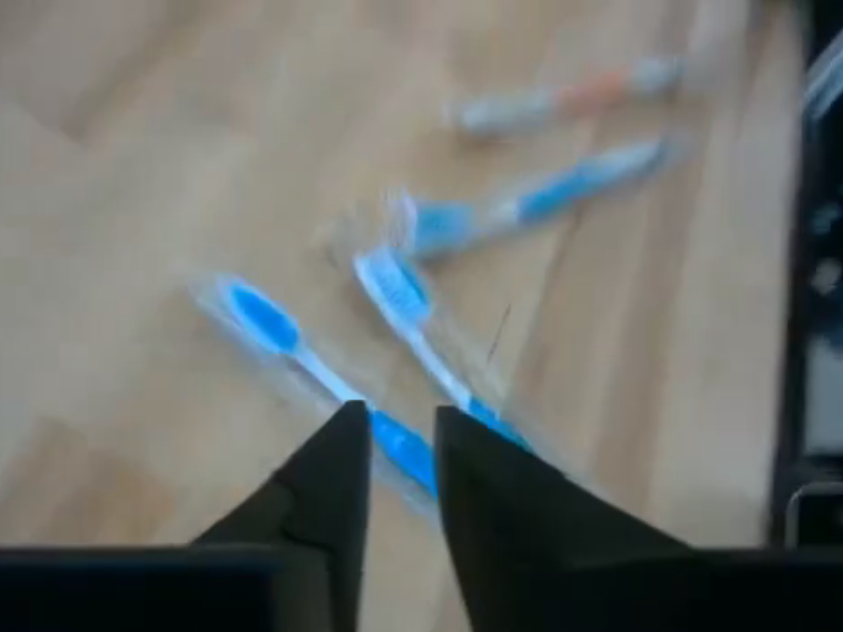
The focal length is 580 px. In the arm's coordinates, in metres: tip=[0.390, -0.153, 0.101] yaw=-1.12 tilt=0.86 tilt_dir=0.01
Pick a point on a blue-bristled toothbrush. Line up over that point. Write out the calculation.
Blue-bristled toothbrush: pixel (438, 225)
Spot straight below the gripper: (253, 487)
Gap right in the image ≈ 0.074 m
Gap up in the image ≈ 0.115 m
Image right, in the arm's axes = (cos(yaw), sin(yaw)) = (cos(-1.12), sin(-1.12)) = (0.436, -0.900)
Image up, in the arm's axes = (-sin(yaw), cos(yaw)) = (0.900, 0.436)
Move = gap right × image right + gap up × image up = 0.074 × (0.436, -0.900) + 0.115 × (0.900, 0.436) = (0.136, -0.016) m
Goal = tip + move = (0.390, -0.153) + (0.136, -0.016) = (0.526, -0.169) m
Distance to move = √(0.136² + (-0.016)²) = 0.137 m
Lined up already (within 0.02 m)? 0.137 ≥ 0.02, so no
